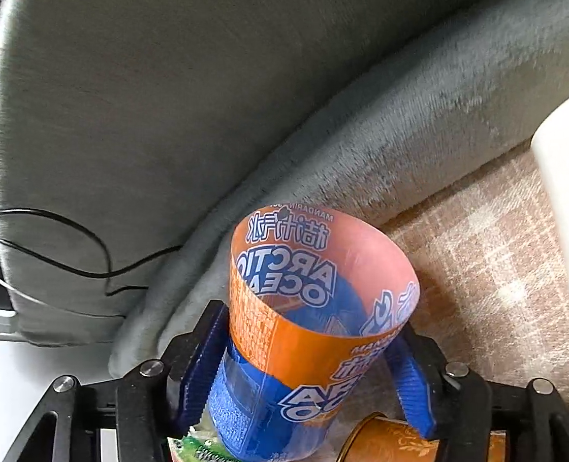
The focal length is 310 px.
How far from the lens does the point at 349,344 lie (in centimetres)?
7.4

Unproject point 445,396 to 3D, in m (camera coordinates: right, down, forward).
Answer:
(0.042, 0.044, 0.066)

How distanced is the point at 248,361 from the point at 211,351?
13 mm

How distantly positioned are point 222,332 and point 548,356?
0.157m

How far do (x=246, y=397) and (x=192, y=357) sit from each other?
0.028 metres

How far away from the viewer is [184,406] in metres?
0.068

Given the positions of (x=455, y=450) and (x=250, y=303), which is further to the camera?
(x=250, y=303)

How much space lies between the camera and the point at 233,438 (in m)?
0.104

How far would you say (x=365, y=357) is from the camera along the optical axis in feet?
0.263

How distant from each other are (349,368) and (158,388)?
53 millimetres

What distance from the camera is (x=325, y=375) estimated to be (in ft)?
0.263

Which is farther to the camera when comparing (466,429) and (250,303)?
(250,303)

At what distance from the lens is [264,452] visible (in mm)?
100

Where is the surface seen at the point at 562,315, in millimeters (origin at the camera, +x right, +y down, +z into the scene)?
(138, 43, 105)

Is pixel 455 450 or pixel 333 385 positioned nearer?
pixel 455 450

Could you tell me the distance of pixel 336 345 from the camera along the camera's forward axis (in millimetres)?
73

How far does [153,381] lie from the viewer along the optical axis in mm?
70
